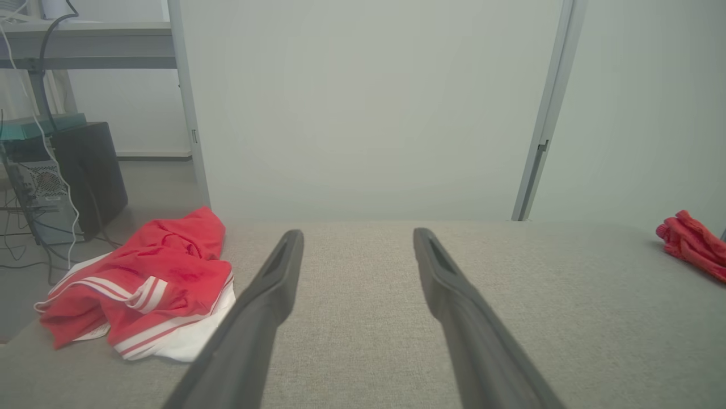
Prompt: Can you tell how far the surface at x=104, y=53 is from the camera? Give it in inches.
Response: 27.7

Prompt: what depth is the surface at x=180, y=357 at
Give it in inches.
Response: 9.4

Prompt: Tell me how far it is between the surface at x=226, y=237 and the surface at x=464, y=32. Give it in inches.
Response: 29.0

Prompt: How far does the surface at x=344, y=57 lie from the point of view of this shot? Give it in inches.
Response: 27.5

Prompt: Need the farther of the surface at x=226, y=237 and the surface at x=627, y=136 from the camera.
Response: surface at x=627, y=136

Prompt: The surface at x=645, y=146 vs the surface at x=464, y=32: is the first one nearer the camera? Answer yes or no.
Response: no

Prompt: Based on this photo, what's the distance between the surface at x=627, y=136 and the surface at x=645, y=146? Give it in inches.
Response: 3.5

